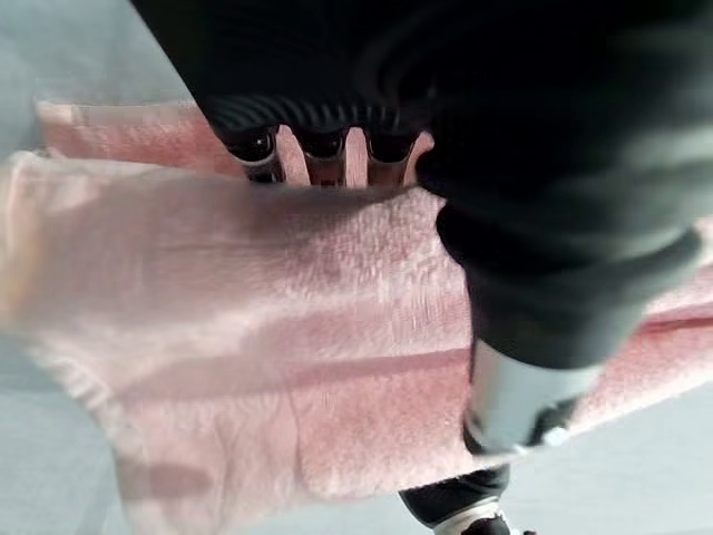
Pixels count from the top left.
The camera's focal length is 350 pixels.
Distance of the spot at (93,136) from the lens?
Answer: I'd say 15.8 centimetres.
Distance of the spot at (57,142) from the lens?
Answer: I'd say 16.0 centimetres.
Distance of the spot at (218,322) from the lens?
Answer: I'd say 16.7 centimetres.
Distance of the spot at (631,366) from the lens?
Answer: I'd say 15.4 centimetres.
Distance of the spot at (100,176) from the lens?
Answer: I'd say 16.3 centimetres.
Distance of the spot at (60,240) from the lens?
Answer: I'd say 16.5 centimetres.
